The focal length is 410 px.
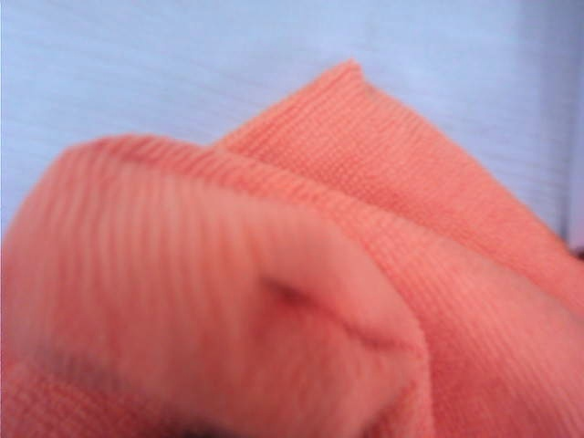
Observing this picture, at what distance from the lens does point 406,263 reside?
4.10 inches

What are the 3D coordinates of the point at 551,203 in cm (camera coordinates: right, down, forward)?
(7.6, -0.4, 12.4)

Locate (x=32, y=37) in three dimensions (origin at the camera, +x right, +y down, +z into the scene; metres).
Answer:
(-0.079, -0.054, 0.124)

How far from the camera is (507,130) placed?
0.421 feet

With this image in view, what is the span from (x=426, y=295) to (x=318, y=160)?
4.5 cm

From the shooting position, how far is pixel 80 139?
11.8 centimetres

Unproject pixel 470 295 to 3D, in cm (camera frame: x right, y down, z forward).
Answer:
(4.3, 1.9, 10.3)

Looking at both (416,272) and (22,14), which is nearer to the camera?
(416,272)

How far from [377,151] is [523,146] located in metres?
0.048

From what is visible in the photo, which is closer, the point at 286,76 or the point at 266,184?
the point at 266,184

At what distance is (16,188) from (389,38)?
118 mm

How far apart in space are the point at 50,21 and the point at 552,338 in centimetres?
16.5

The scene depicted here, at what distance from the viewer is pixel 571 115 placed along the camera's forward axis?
13.1 cm

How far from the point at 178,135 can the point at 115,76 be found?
2.6 centimetres

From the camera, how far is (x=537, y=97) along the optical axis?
0.131 m

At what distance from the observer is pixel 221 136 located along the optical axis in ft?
0.396

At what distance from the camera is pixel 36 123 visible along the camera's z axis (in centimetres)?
11.8

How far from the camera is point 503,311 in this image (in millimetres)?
102

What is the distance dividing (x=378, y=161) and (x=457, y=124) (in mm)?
31

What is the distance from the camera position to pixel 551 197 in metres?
0.125
